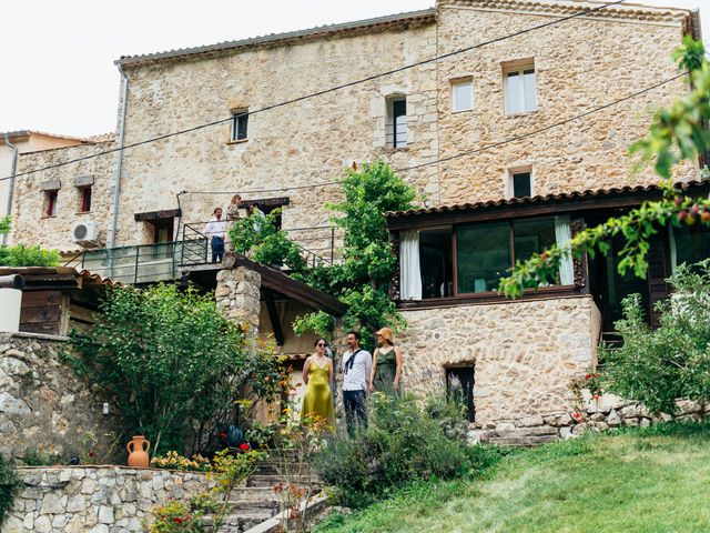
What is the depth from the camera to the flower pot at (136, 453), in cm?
1132.0
